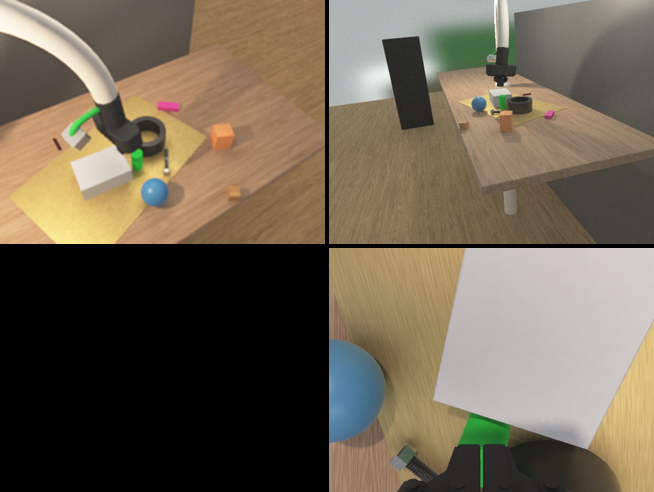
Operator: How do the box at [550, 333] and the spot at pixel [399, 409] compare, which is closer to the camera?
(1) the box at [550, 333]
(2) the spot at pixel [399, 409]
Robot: 1
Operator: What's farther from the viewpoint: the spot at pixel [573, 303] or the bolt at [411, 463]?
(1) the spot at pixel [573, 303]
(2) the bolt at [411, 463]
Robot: 2
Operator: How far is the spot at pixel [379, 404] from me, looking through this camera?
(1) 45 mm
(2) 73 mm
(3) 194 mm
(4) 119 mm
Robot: 3
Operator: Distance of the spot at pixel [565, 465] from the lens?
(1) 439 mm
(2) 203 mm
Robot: 2
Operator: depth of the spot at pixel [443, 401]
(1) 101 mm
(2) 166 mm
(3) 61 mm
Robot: 2
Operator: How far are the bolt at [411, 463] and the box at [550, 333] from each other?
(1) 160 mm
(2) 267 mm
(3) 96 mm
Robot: 1
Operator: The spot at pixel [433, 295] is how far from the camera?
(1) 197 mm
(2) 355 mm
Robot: 1
